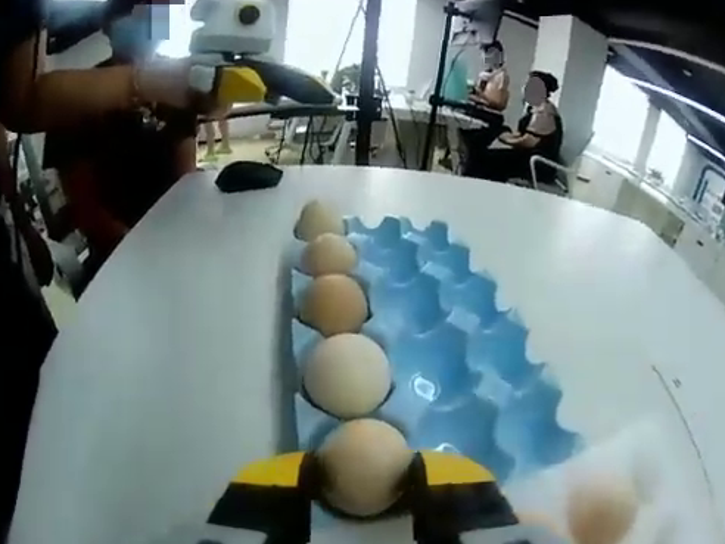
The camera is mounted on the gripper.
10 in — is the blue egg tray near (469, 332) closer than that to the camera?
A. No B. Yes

B

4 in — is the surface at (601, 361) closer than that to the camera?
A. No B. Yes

A

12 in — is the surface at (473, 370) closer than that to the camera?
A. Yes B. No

A

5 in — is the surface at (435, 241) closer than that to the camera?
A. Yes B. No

B

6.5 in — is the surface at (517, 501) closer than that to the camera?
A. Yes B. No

A

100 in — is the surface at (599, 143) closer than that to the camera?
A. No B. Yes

A

